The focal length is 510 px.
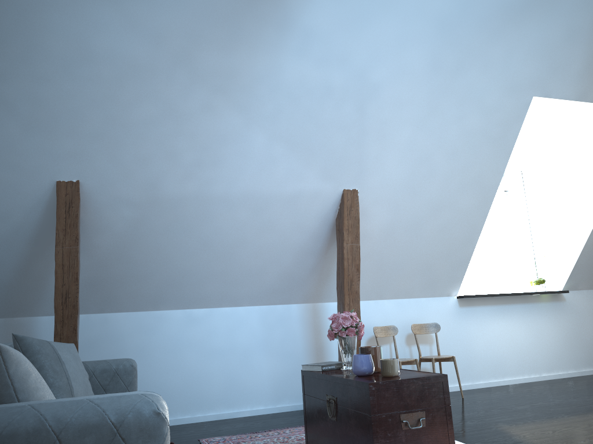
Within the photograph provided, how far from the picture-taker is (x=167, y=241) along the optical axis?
4126 millimetres

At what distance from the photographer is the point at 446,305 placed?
212 inches

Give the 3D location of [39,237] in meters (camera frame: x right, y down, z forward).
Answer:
(-1.90, 0.11, 3.80)

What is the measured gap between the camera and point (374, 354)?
2.74 m

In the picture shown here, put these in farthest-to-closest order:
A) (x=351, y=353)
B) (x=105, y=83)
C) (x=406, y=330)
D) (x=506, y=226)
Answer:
(x=506, y=226)
(x=406, y=330)
(x=105, y=83)
(x=351, y=353)

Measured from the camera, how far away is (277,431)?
12.3 ft

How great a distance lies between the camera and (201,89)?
362 cm

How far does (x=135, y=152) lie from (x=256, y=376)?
2.23 m

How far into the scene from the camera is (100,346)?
13.9ft

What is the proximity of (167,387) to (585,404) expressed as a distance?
134 inches

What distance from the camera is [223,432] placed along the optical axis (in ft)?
12.7

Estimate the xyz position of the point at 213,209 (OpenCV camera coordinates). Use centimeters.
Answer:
(-66, -10, 411)

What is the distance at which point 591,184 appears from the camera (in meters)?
5.56

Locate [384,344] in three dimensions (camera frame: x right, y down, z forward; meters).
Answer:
(0.86, 1.21, 5.06)

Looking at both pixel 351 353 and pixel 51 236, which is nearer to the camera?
pixel 351 353

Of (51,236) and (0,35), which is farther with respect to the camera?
(51,236)

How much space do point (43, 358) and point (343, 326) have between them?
171cm

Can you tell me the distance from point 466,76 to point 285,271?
2.25m

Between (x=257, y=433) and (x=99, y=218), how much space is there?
1976 millimetres

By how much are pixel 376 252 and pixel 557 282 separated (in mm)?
2596

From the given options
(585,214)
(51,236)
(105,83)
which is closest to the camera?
(105,83)

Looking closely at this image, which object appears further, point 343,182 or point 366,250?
point 366,250

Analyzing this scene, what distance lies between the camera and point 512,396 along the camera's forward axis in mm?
4689
